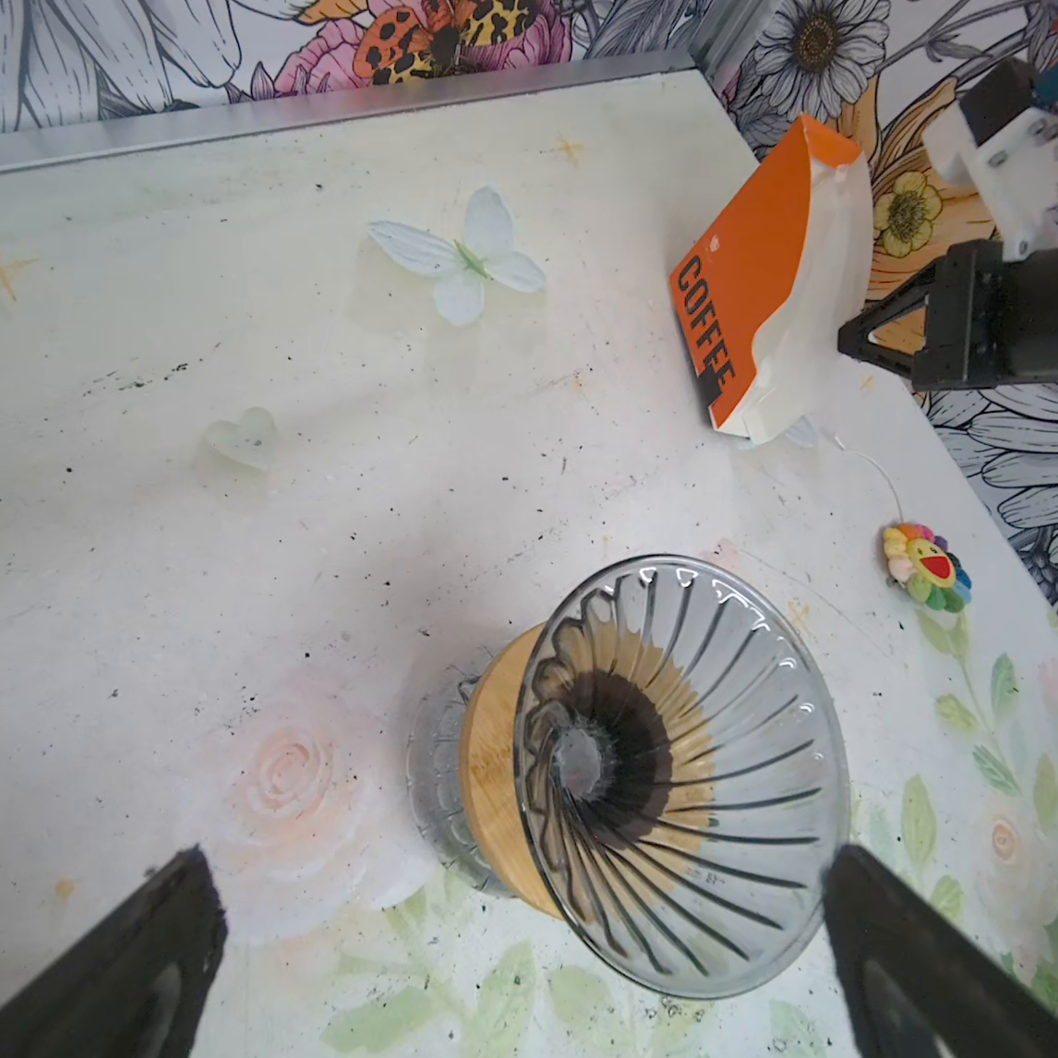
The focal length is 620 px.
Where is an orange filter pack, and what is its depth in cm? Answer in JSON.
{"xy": [771, 279], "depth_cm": 39.6}
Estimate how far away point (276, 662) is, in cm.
29.7
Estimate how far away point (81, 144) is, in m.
0.35
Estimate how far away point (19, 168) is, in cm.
33.0
